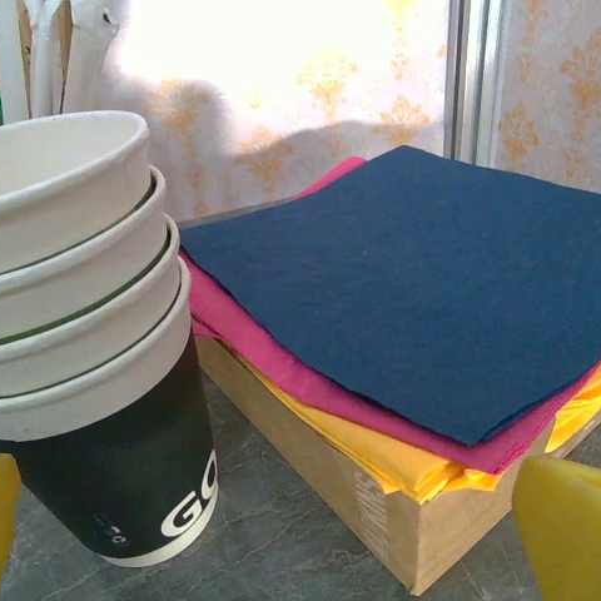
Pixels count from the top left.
**Question:** At what distance from the camera does the shallow cardboard tray located at x=362, y=502 appear (inches)? A rough figure will do. Digits only.
**Answer:** 7

**Question:** Does the hand have to go higher or lower in its camera image to point at the shallow cardboard tray located at x=362, y=502?
**Answer:** down

**Question:** left or right for the shallow cardboard tray located at x=362, y=502
**Answer:** right

